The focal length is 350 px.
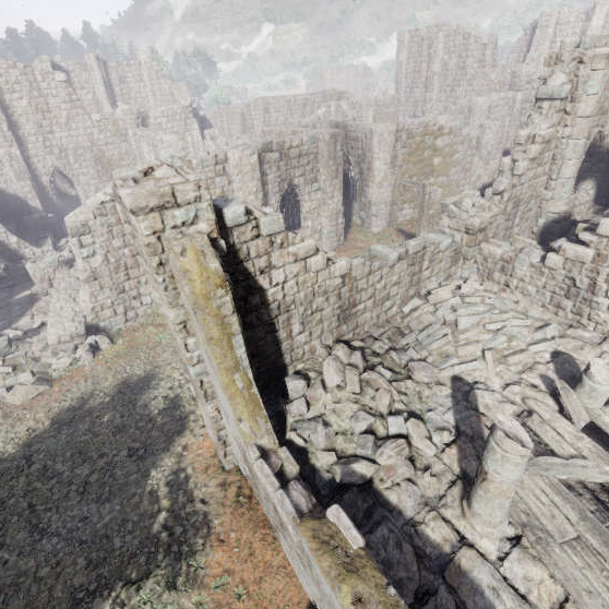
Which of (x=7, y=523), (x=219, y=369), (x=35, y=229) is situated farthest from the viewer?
(x=35, y=229)

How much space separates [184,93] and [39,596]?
53.5m

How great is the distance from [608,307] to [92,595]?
13.9 metres

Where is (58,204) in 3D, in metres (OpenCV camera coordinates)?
(-20.57, -8.34, 28.26)

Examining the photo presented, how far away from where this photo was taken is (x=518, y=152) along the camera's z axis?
39.9 ft

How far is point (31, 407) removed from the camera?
11.8 metres

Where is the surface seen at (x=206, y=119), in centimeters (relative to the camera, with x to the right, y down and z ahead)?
(-1194, -2253, 4167)

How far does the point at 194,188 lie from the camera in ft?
19.0

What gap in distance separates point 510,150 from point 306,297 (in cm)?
3421

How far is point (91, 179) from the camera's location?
95.0 feet

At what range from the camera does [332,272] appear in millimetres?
8923

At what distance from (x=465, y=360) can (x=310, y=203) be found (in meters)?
12.4

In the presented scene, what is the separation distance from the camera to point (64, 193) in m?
35.8

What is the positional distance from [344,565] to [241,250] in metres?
5.43

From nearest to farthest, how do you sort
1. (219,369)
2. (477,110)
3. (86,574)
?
1. (219,369)
2. (86,574)
3. (477,110)

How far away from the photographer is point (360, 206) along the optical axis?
75.6 ft

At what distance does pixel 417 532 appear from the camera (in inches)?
241

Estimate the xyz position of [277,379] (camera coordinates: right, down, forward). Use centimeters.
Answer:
(-73, 198, 929)

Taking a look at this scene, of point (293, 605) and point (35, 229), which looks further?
point (35, 229)

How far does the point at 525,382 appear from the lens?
28.6 feet

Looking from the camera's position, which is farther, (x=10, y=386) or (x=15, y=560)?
(x=10, y=386)

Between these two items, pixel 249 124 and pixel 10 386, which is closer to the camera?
pixel 10 386

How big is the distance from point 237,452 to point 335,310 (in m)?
4.34
